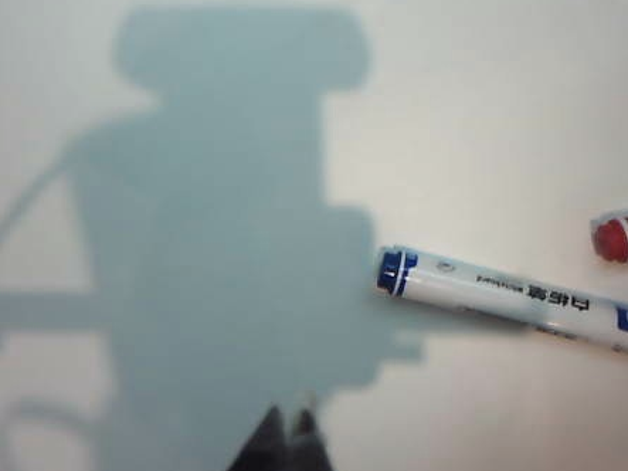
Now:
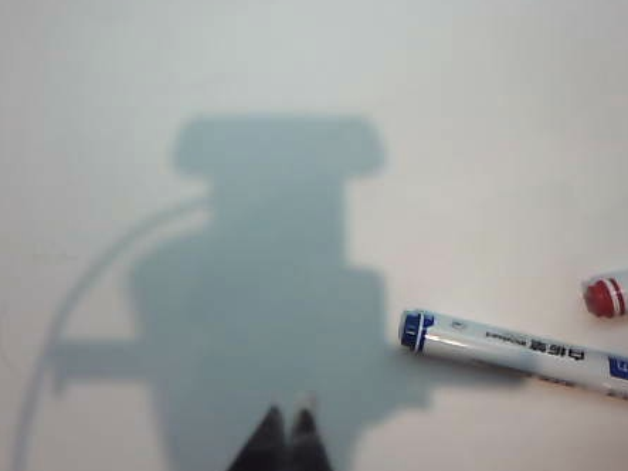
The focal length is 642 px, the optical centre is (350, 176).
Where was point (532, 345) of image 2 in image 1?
[530, 291]
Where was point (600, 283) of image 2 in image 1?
[614, 222]
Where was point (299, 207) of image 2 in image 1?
[266, 125]
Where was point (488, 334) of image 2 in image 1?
[479, 277]
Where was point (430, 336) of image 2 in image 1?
[412, 279]
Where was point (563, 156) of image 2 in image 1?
[581, 72]
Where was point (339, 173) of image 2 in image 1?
[314, 85]
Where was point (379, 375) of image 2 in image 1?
[353, 319]
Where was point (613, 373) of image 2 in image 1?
[621, 326]
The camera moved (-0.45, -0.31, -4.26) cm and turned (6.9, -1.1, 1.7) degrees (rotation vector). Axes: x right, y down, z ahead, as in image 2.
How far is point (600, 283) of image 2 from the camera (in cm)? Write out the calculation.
Same point in image 1: (614, 222)
Lens distortion: small
Corrected for the turn = (614, 222) rotated by (-6.9, 1.1, -1.7) degrees = (635, 293)
Shift in x = 635 − 600 = 35 px
Pixels from centre = 635 − 350 = 285 px
Depth = (focal length × move right − pixels from centre × move ahead) / shift = (642 × (-0.45) − 285 × (-4.26)) / 35 = (-288.9 − (-1214.1)) / 35 = 925.2 / 35 = 26.4 cm
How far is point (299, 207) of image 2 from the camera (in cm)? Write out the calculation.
Same point in image 1: (266, 125)
Lens distortion: small
Corrected for the turn = (266, 125) rotated by (-6.9, 1.1, -1.7) degrees = (278, 205)
Shift in x = 278 − 299 = -21 px
Pixels from centre = 278 − 350 = -72 px
Depth = (focal length × move right − pixels from centre × move ahead) / shift = (642 × (-0.45) − (-72) × (-4.26)) / (-21) = (-288.9 − 306.72) / (-21) = -595.62 / (-21) = 28.4 cm
